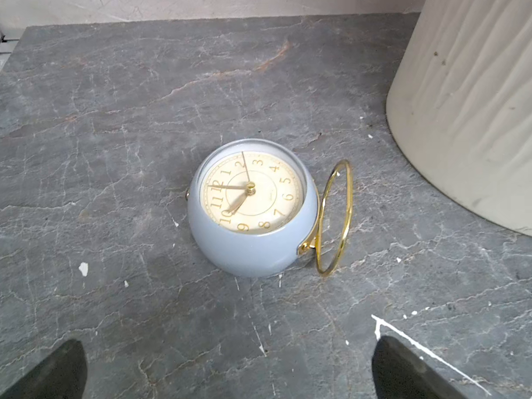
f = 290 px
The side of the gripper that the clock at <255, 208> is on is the right.
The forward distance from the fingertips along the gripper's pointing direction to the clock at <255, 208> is 10 cm.
